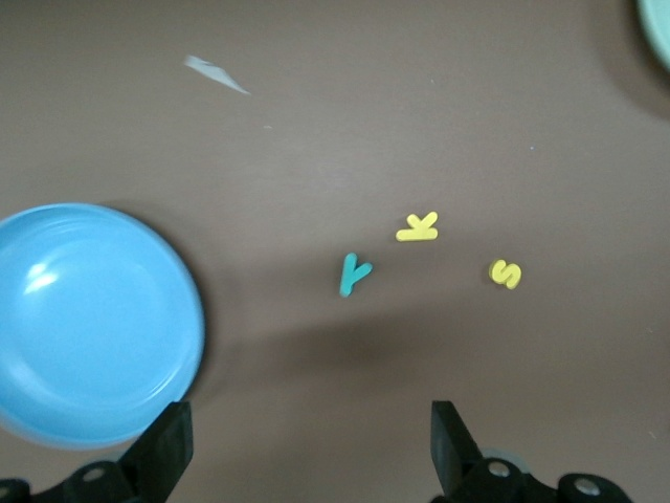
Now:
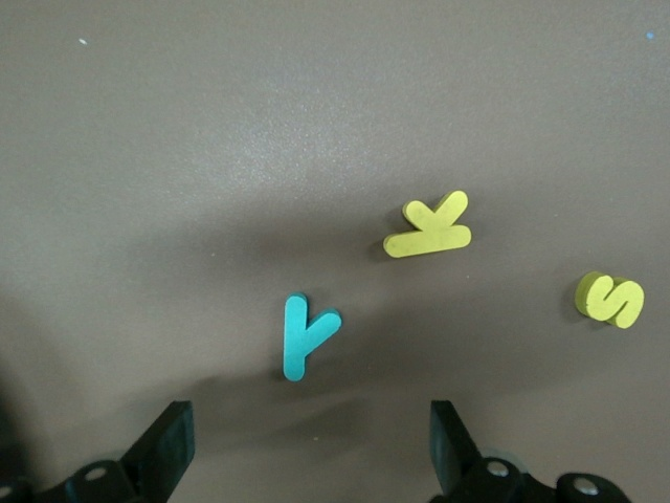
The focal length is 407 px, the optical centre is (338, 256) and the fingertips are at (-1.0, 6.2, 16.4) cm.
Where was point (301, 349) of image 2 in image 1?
[350, 280]
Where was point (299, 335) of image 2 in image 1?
[350, 274]
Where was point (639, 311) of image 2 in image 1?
[518, 280]
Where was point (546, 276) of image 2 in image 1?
[474, 258]
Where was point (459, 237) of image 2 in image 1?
[431, 233]
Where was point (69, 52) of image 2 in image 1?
[261, 132]
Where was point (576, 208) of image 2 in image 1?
[490, 225]
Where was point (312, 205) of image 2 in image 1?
[362, 213]
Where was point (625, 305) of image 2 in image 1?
[511, 276]
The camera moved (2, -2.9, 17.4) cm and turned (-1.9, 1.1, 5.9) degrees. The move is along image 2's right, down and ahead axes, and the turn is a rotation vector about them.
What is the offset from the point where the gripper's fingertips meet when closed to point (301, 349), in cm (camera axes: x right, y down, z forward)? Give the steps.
Match in image 1: (350, 280)
Lens distortion: small
With the camera's turn undone = (350, 280) rotated by (1.9, -1.1, -5.9) degrees = (344, 266)
Parallax in y = 266 - 349 = -83 px
Pixels from centre = 266 - 256 = 10 px
Depth = (focal length × move down - pixels from centre × move ahead) / parallax = (407 × (-2.9) - 10 × 17.4) / (-83) = (-1180.3 - 174) / (-83) = -1354.3 / (-83) = 16.3 cm
Right of the camera = (x - centre x) × depth / focal length = (301 - 338) × 16.3 / 407 = -1.5 cm
Down from the camera = (y - centre y) × depth / focal length = (349 - 256) × 16.3 / 407 = 3.7 cm
Offset = (right, down, depth) - fingertips = (-1.5, 3.7, 16.3) - (-1.0, 6.2, 16.4) = (-0.5, -2.5, -0.1) cm
If I closed now, would that point be between the fingertips? no
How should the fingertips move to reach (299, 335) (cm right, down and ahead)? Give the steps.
Match in image 1: (350, 274)
Lens distortion: small
With the camera's turn undone = (350, 274) rotated by (1.9, -1.1, -5.9) degrees = (343, 260)
Parallax in y = 260 - 335 = -75 px
Pixels from centre = 260 - 256 = 4 px
Depth = (focal length × move down - pixels from centre × move ahead) / parallax = (407 × (-2.9) - 4 × 17.4) / (-75) = (-1180.3 - 69.6) / (-75) = -1249.9 / (-75) = 16.7 cm
Right of the camera = (x - centre x) × depth / focal length = (299 - 338) × 16.7 / 407 = -1.6 cm
Down from the camera = (y - centre y) × depth / focal length = (335 - 256) × 16.7 / 407 = 3.2 cm
Offset = (right, down, depth) - fingertips = (-1.6, 3.2, 16.7) - (-1.0, 6.2, 16.4) = (-0.6, -3.0, 0.3) cm
If I closed now, would that point be between the fingertips? no
